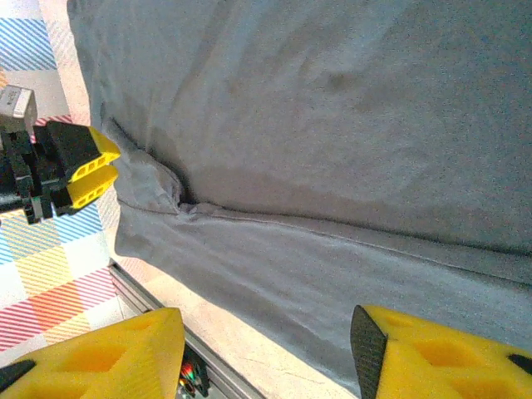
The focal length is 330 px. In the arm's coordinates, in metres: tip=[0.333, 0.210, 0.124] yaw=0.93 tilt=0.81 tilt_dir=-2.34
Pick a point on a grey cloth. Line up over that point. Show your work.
Grey cloth: pixel (374, 114)
Where the gripper would land: (426, 212)
Gap right in the image ≈ -0.033 m
Gap up in the image ≈ 0.046 m
Image right, in the arm's axes = (cos(yaw), sin(yaw)) = (cos(0.93), sin(0.93)) = (0.598, 0.802)
Image up, in the arm's axes = (-sin(yaw), cos(yaw)) = (-0.802, 0.598)
Move = gap right × image right + gap up × image up = -0.033 × (0.598, 0.802) + 0.046 × (-0.802, 0.598) = (-0.057, 0.001) m
Goal = tip + move = (0.333, 0.210) + (-0.057, 0.001) = (0.276, 0.211) m
Distance to move = √((-0.057)² + 0.001²) = 0.057 m
Lined up before the move (within 0.02 m)? 0.057 ≥ 0.02, so no
